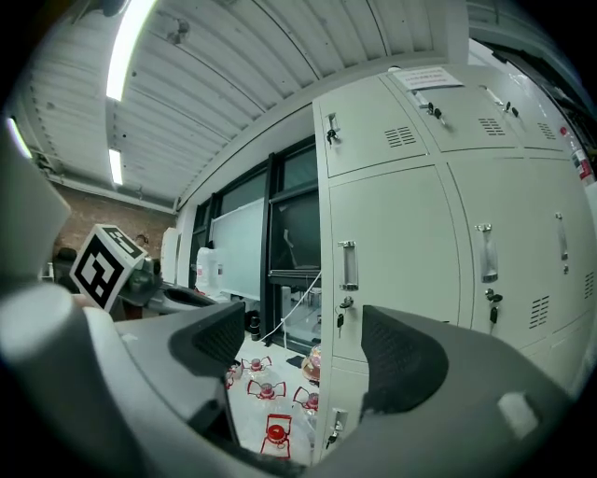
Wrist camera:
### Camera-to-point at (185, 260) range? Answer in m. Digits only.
2.70

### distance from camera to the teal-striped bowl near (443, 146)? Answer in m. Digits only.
Teal-striped bowl not found.

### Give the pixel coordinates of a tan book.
Not in the image.

